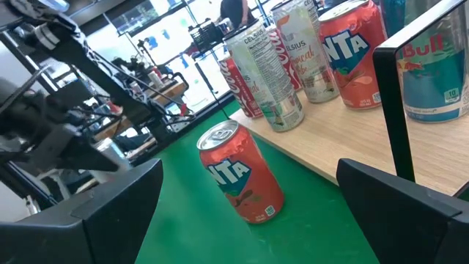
Quick check: width of the red can?
a. 6.0 centimeters b. 11.5 centimeters
a

Report the longest visible dimension of the red can.
a. 13.3 centimeters b. 20.9 centimeters c. 32.8 centimeters d. 8.5 centimeters
a

Along the viewing direction, how far away is the red can?
a. 14.7 centimeters b. 43.6 centimeters c. 25.3 centimeters
c

